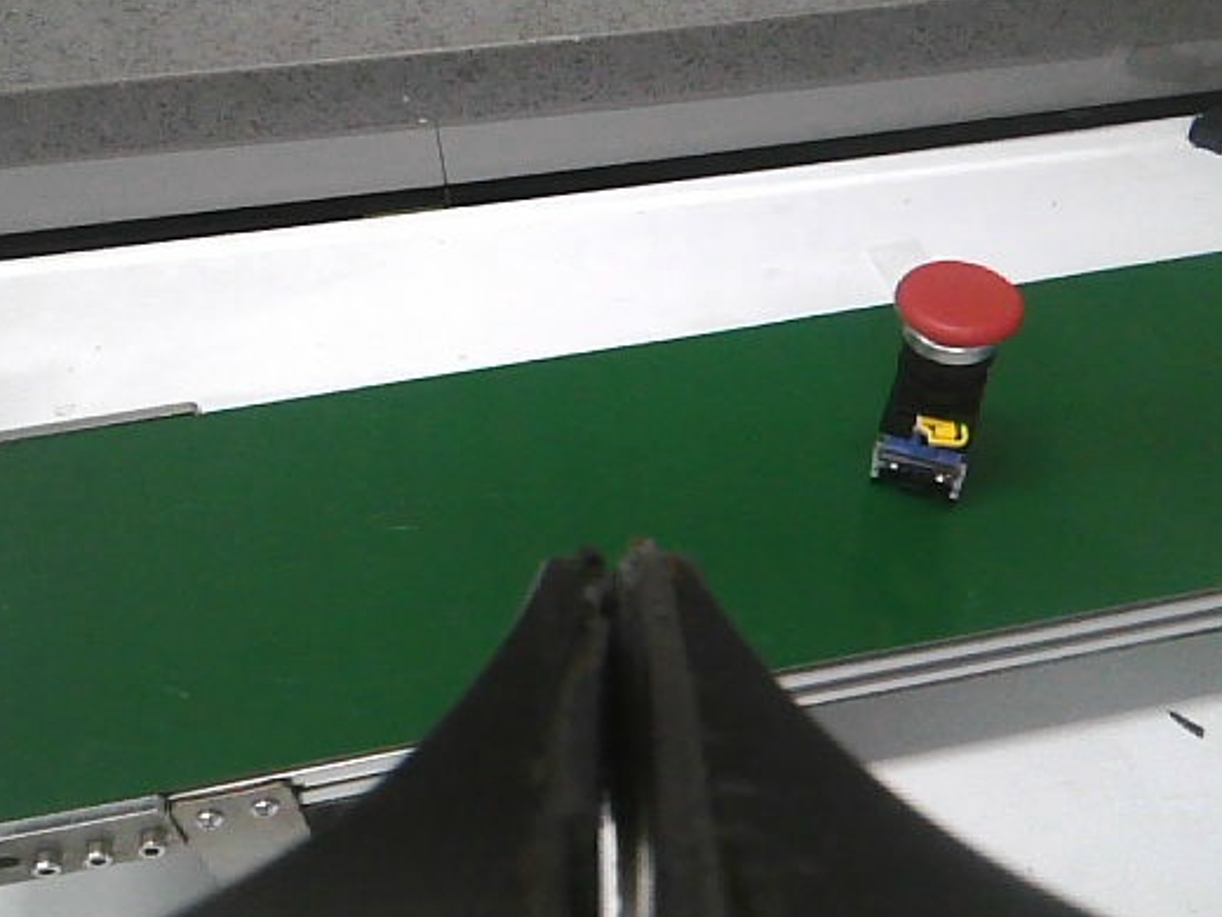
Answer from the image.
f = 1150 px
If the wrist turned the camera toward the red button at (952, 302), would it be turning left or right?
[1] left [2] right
[2]
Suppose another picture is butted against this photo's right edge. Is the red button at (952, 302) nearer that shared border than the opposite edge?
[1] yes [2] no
[1]
